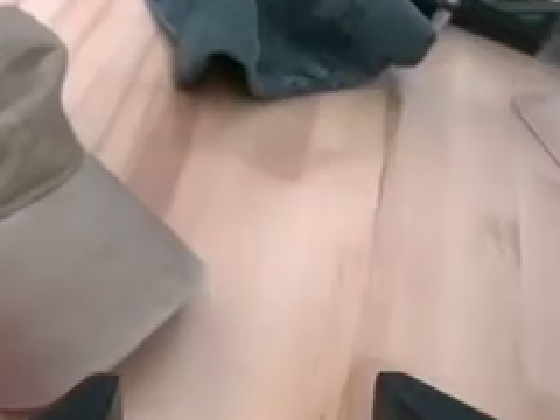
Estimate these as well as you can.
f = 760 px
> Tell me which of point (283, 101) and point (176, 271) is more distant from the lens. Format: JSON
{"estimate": "point (283, 101)"}
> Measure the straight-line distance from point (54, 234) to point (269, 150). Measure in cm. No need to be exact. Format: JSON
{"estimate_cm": 19}
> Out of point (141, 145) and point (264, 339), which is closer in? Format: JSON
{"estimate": "point (264, 339)"}
